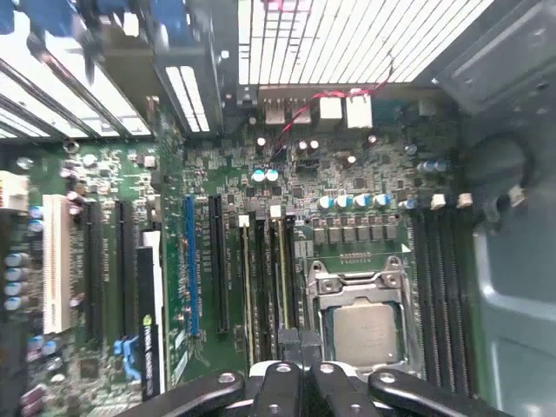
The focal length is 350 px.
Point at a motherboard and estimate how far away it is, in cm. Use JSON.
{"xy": [178, 249], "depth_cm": 19.2}
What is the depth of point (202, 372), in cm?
22.8
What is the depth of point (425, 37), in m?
0.172
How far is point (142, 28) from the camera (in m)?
0.132
